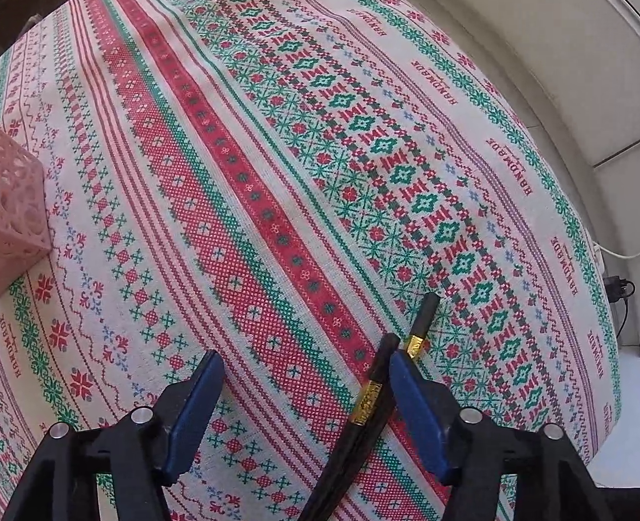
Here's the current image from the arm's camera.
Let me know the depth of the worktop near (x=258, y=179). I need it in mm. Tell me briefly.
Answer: Looks like 135 millimetres.
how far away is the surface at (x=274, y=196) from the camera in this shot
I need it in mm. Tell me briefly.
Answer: 133 millimetres or so.
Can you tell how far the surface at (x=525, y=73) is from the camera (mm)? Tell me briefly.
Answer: Approximately 472 millimetres.
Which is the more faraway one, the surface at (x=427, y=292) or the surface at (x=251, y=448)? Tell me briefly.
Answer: The surface at (x=427, y=292).
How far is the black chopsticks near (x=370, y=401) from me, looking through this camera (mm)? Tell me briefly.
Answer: 117 millimetres from the camera.
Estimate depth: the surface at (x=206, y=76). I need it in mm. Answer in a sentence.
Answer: It's about 143 millimetres away.
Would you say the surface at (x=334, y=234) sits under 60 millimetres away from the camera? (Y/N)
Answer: N
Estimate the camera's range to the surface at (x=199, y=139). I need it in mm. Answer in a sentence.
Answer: The surface at (x=199, y=139) sits about 136 millimetres away.
